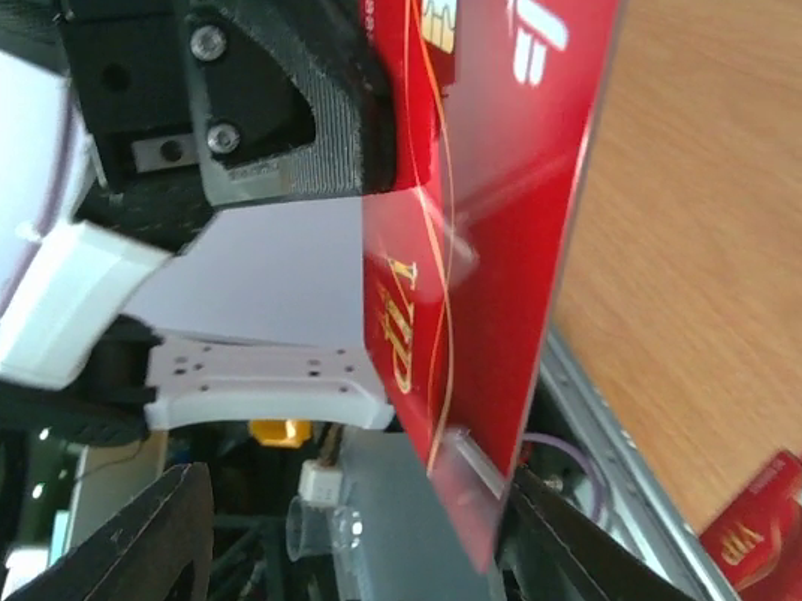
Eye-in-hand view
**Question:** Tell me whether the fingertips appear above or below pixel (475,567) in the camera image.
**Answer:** The fingertips appear above pixel (475,567) in the camera image.

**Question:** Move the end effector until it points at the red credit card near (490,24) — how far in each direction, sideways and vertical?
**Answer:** Getting the TCP in line with the red credit card near (490,24) takes 0.013 metres to the right and 0.070 metres up.

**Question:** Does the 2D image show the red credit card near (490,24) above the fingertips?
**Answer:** Yes.

